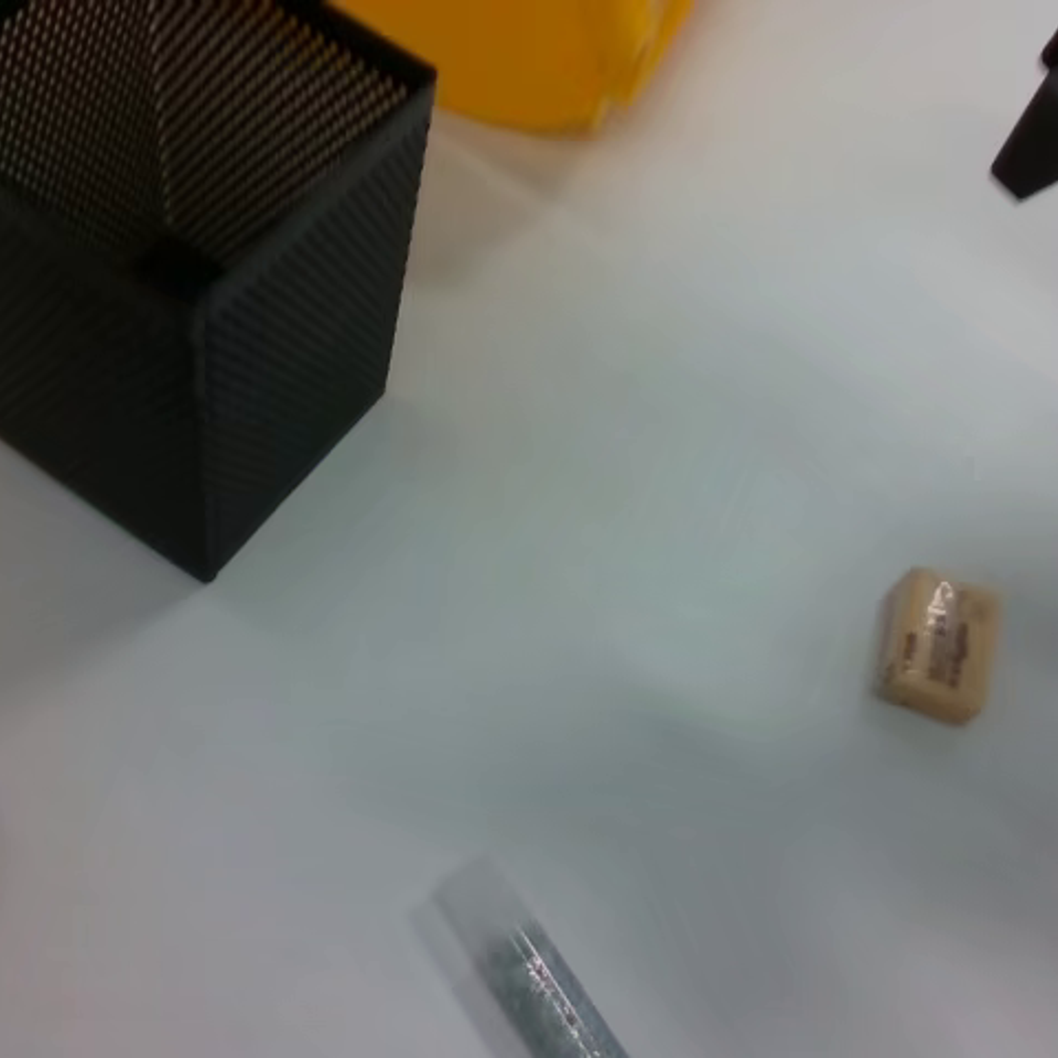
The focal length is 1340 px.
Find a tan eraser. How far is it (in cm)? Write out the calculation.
Location: (940, 644)
Endpoints: (881, 637), (992, 655)
Span in pixels = √((992 - 881)² + (655 - 637)²) = 112 px
True span ≈ 2.6 cm
Distance = focal length · true span / span in pixels = 1340 · 2.6 / 112 = 31.1 cm
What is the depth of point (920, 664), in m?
0.316
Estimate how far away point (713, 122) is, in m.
0.410
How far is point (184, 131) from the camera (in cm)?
31.1
